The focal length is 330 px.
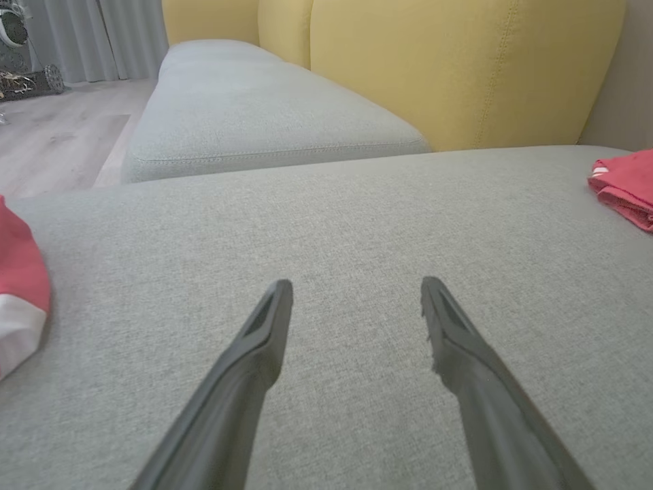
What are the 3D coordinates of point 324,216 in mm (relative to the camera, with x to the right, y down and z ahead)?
(-1, -23, 271)

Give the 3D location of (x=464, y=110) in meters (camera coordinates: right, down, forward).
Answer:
(0.265, -0.258, 0.624)

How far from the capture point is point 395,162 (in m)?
0.401

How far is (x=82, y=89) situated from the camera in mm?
2671

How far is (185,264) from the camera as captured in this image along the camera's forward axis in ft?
0.718

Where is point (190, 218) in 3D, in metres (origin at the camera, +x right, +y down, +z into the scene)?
(-0.107, -0.020, 0.271)

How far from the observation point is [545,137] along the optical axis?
0.642 meters

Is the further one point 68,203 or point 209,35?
point 209,35

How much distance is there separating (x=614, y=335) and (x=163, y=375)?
0.239m

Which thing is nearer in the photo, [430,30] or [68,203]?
[68,203]

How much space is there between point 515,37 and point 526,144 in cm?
20.0

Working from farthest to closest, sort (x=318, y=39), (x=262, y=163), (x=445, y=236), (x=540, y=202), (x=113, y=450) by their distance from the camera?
(x=318, y=39) → (x=262, y=163) → (x=540, y=202) → (x=445, y=236) → (x=113, y=450)

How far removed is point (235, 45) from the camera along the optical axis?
6.419 ft

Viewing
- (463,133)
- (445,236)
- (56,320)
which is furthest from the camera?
(463,133)

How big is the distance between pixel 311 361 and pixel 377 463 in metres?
0.053

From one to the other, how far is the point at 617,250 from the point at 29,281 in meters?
0.385

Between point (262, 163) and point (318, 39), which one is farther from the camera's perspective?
point (318, 39)

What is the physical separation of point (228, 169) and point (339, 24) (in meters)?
0.861

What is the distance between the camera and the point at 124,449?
0.421 ft

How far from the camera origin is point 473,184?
32.7 cm

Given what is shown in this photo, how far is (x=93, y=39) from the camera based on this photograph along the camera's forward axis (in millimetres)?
2843

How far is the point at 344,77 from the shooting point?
1130 mm

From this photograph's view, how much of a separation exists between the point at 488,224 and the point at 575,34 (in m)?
0.538
